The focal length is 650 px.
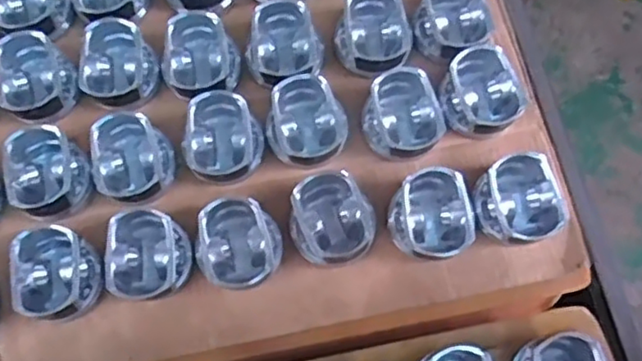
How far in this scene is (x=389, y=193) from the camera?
59.7 cm

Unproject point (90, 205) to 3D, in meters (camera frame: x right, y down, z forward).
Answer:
(-0.214, 0.023, 0.598)

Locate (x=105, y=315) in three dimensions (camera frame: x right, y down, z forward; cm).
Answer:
(-18.9, 11.8, 56.5)

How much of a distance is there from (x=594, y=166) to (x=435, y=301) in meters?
0.974

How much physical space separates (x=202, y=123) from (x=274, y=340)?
0.204 m

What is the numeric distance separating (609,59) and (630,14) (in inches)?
4.70

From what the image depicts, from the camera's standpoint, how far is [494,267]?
57.3 cm

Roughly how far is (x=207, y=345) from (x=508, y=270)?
27.0cm

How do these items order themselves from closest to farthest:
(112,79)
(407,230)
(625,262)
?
(407,230) < (112,79) < (625,262)

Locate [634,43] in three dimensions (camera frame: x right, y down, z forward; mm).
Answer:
(677, -297, 1407)

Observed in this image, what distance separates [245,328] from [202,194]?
0.425ft

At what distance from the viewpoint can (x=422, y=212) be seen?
22.28 inches

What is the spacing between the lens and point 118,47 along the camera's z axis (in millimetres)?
609

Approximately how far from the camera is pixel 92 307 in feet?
1.845

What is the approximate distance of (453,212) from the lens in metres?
0.552

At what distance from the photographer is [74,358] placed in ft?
1.835

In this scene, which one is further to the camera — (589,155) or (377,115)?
(589,155)

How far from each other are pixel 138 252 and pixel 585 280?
0.390 meters

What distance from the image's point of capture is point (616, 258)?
1.267m

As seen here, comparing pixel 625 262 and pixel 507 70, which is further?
pixel 625 262

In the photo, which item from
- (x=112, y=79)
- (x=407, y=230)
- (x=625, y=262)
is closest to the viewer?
(x=407, y=230)

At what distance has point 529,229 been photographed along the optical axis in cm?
56.9

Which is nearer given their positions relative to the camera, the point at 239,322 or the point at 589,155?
the point at 239,322
